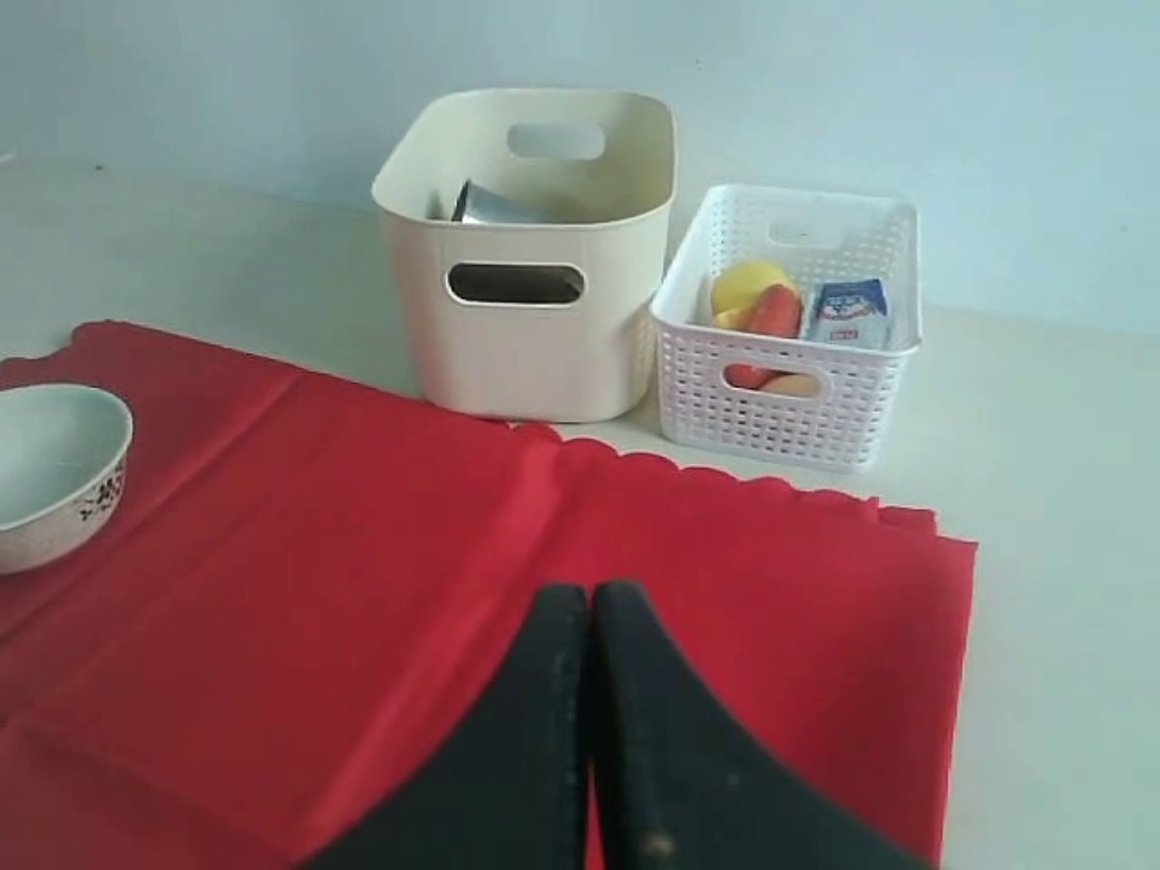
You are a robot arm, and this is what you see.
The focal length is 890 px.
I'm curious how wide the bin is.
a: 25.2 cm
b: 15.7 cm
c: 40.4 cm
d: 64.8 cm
b
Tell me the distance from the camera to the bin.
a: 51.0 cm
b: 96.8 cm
a
